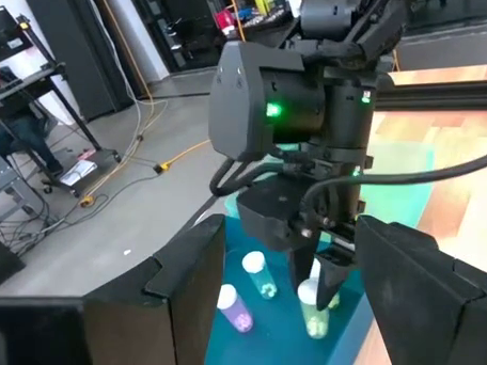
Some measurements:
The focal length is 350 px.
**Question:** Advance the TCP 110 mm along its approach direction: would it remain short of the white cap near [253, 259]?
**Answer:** yes

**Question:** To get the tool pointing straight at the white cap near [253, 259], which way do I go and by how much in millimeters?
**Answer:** left 17, then down 177

